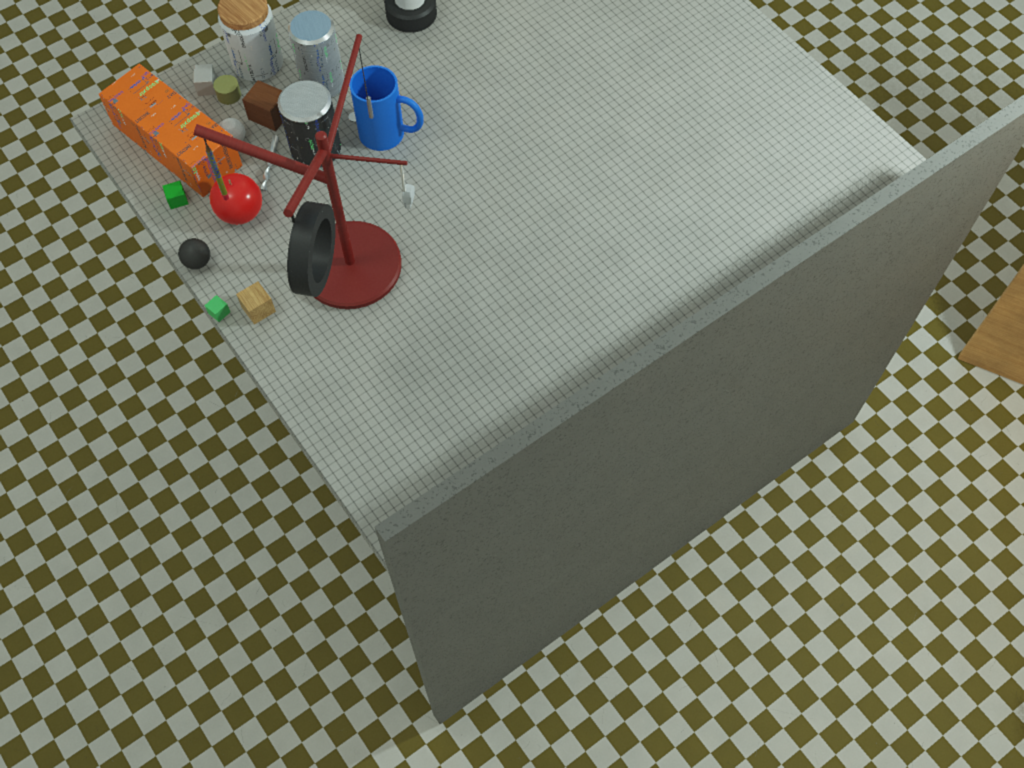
| the jar at <250, 38> observed depth | 1.67 meters. |
| camera range to the cube at <217, 308> | 1.54 meters. |
| the mug at <384, 110> distance from lens | 1.62 meters. |
| the block at <204, 79> depth | 1.71 meters. |
| deeper object, the surface at <377, 95> vs the surface at <299, 259> | The surface at <377, 95>. |
| the surface at <549, 668> camera distance | 2.07 meters. |
| camera depth of the surface at <483, 600> | 1.58 meters. |
